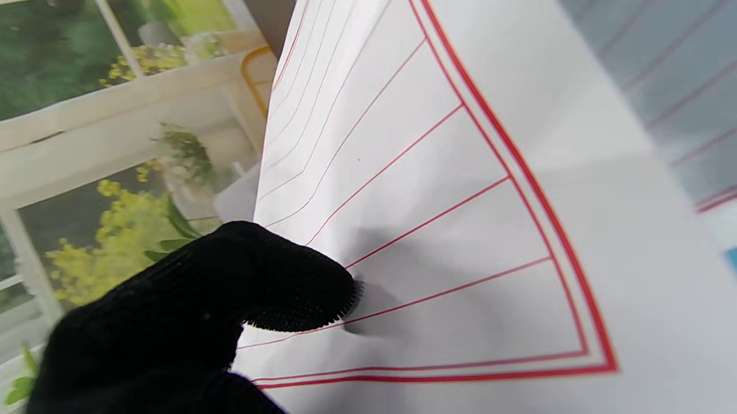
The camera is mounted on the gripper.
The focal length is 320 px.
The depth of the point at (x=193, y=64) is 50.5 centimetres.
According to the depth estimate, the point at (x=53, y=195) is 40.4 centimetres from the camera.
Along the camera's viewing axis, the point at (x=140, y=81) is 47.4 centimetres out.
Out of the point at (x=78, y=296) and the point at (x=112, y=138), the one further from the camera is the point at (x=112, y=138).
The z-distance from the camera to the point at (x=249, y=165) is 48.8 centimetres.
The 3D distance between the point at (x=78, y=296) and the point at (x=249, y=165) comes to 27.1 centimetres.
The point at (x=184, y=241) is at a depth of 43.4 centimetres.
